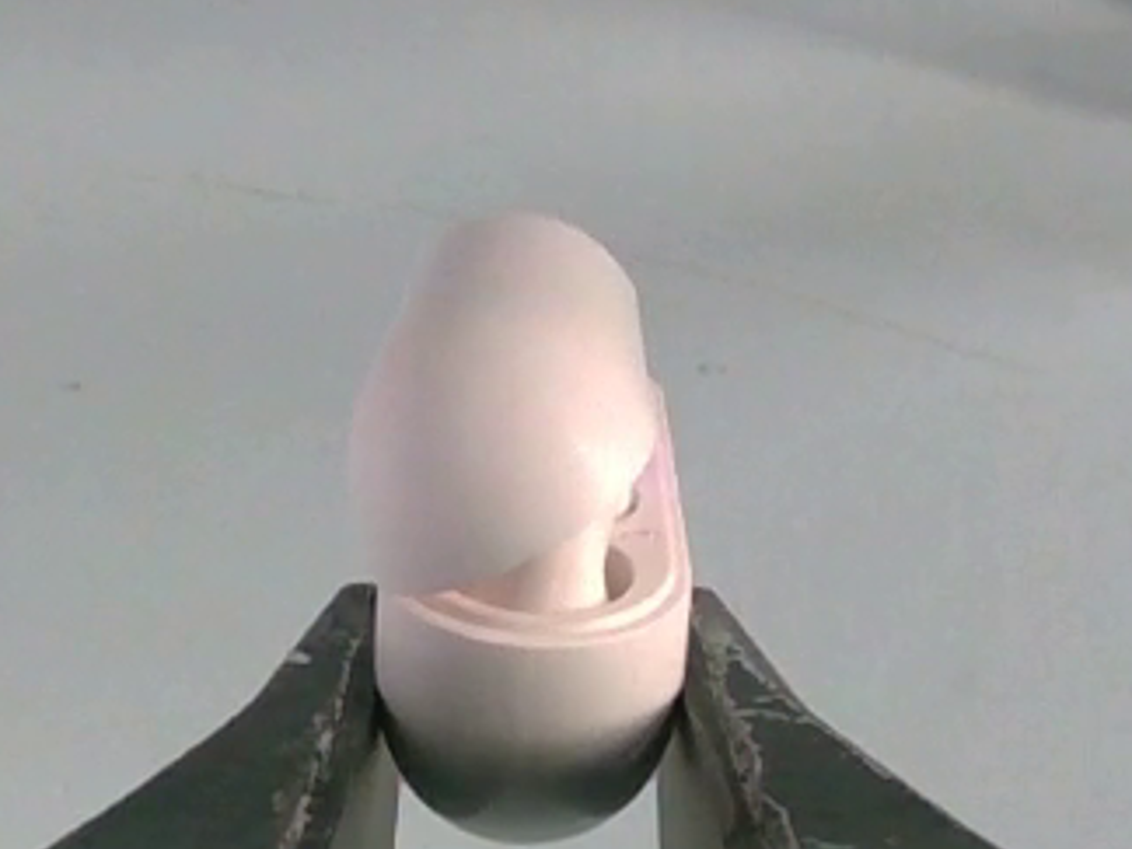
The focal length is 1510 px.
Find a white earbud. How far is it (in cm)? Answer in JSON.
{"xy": [511, 431], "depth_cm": 11.1}
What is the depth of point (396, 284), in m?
0.415
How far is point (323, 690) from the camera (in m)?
0.115
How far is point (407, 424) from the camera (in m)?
0.112
